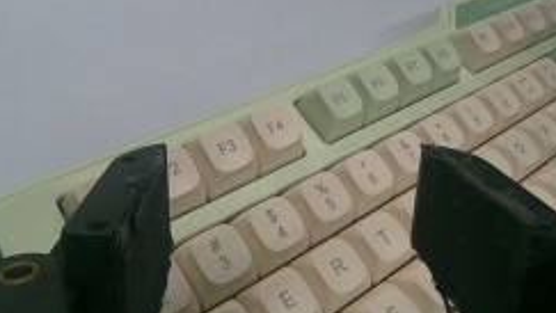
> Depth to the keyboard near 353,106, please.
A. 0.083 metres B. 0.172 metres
B
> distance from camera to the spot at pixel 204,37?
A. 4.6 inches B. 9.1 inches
B
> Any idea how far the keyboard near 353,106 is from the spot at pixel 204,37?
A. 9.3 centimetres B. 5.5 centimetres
A
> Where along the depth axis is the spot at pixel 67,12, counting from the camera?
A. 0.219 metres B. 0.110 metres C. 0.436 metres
A
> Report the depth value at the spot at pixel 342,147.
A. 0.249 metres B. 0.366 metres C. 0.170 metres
C
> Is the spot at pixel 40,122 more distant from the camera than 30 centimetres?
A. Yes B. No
B
